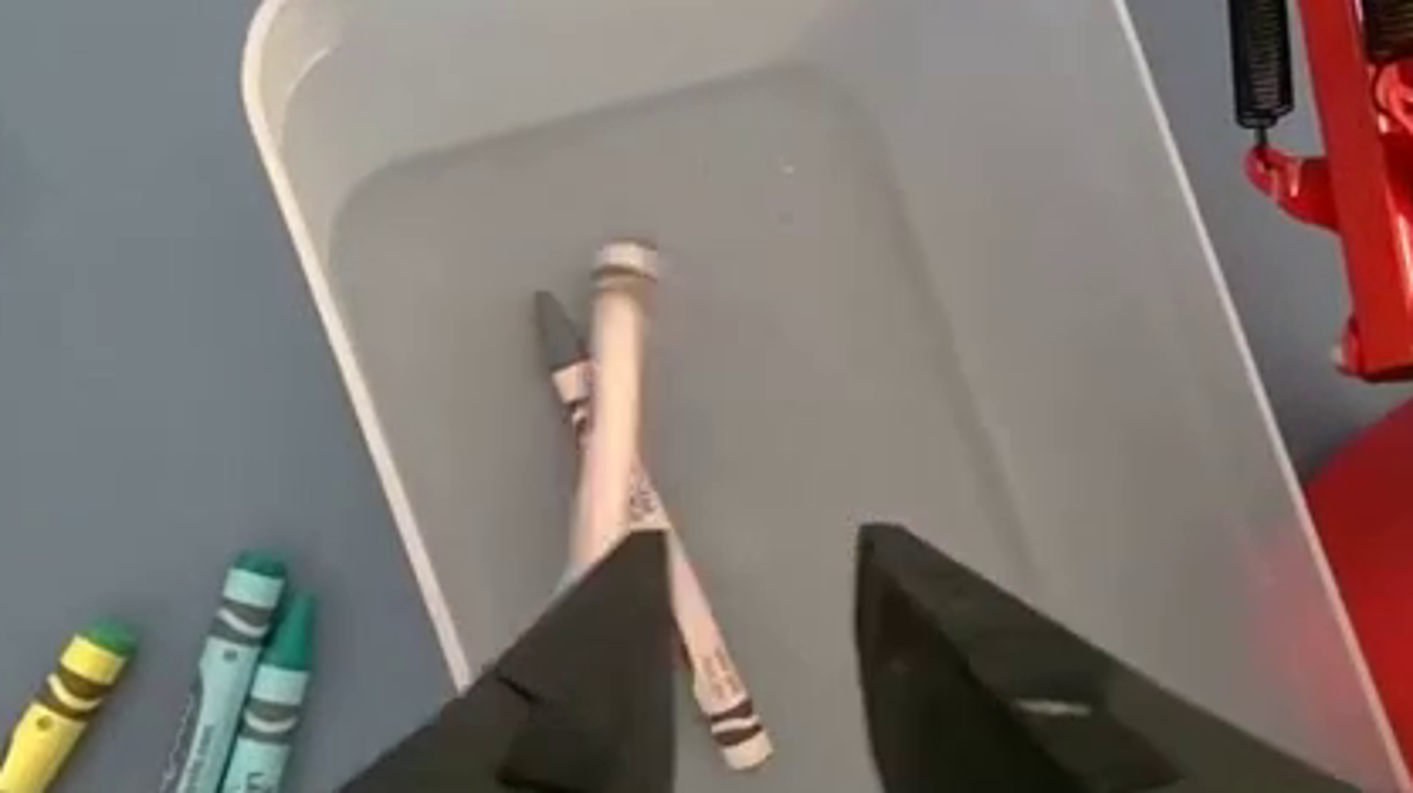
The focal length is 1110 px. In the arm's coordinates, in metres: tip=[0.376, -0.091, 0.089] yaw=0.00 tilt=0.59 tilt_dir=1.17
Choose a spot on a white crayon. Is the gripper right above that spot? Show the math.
White crayon: pixel (618, 432)
Spot straight below the gripper: (585, 597)
Gap right in the image: about 0.004 m
Gap up in the image: about 0.029 m
Image right, in the arm's axes = (cos(yaw), sin(yaw)) = (cos(0.00), sin(0.00)) = (1.000, 0.000)
Image up, in the arm's axes = (-sin(yaw), cos(yaw)) = (0.000, 1.000)
Move = gap right * image right + gap up * image up = 0.004 * (1.000, 0.000) + 0.029 * (0.000, 1.000) = (0.004, 0.029) m
Goal = tip + move = (0.376, -0.091) + (0.004, 0.029) = (0.380, -0.062) m
Length of the move = sqrt(0.004^2 + 0.029^2) = 0.029 m
Lined up (within 0.02 m)? 0.029 >= 0.02, so no
